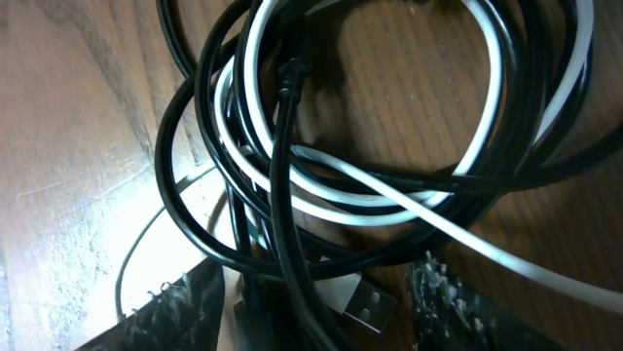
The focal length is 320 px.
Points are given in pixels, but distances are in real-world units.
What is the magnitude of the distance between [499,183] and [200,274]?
0.081 meters

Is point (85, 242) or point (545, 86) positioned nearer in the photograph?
point (545, 86)

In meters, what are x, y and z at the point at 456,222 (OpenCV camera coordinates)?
(0.041, 0.014, 0.088)

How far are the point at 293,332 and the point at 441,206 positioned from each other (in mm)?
59

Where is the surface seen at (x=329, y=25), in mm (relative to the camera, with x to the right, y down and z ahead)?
(7, -49, 105)

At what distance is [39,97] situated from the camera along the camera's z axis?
4.81 inches

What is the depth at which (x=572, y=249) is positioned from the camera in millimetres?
91

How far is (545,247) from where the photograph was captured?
0.093 metres

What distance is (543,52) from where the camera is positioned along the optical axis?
0.086 m

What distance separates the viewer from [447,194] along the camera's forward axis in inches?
3.46

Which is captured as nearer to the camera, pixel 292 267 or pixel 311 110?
pixel 292 267

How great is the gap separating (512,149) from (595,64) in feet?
0.129

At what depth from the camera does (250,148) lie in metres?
0.095

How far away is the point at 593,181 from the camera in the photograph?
0.091 m

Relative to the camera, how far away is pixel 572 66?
0.084m

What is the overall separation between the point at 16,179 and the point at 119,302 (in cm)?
6.5

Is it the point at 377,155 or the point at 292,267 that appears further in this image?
the point at 377,155
